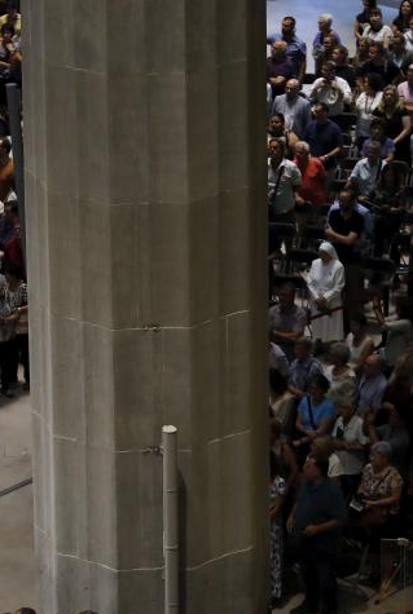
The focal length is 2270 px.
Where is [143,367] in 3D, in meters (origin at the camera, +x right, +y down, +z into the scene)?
(-0.46, 0.44, 16.60)

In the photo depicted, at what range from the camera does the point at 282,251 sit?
89.0 ft

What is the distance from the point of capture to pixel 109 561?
1701 cm

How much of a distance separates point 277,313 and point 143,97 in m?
7.39

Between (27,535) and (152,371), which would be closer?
(152,371)

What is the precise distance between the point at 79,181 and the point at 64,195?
0.20 meters

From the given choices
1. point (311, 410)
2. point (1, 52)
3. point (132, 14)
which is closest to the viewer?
point (132, 14)

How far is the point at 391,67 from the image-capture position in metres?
31.0

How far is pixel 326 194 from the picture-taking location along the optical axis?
27495 millimetres

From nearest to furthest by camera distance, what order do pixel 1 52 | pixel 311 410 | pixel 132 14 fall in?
pixel 132 14 < pixel 311 410 < pixel 1 52

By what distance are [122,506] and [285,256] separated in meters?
9.61

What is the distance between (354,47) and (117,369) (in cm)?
2067

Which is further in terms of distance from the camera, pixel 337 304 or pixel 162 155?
pixel 337 304

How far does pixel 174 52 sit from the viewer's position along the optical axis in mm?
15887

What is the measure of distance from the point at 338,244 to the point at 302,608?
25.5ft

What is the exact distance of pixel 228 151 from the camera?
16379mm

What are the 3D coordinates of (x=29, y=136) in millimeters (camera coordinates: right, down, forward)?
(-1308, -1260, 16797)

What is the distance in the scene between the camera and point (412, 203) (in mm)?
27258

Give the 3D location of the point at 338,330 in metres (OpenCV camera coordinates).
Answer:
(1.44, 0.25, 24.77)

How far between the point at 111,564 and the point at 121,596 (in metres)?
0.26

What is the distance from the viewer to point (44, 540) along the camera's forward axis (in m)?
17.6

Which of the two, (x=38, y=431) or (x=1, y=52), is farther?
(x=1, y=52)

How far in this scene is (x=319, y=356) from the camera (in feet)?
77.6
